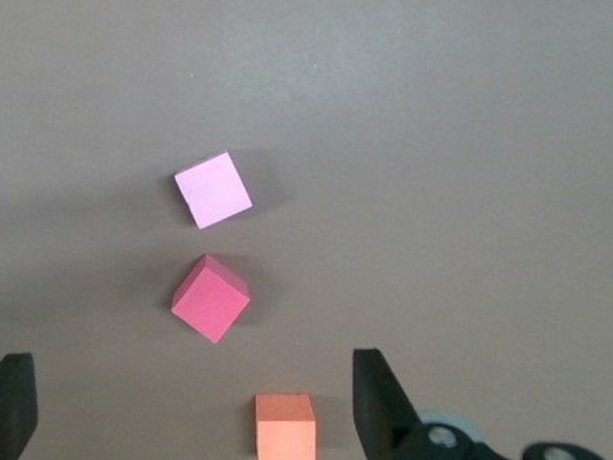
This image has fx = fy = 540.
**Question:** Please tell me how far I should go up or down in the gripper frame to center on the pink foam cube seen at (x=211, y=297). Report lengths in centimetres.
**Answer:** down 12.4 cm

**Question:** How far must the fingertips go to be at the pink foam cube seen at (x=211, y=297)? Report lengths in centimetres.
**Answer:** 39.7 cm

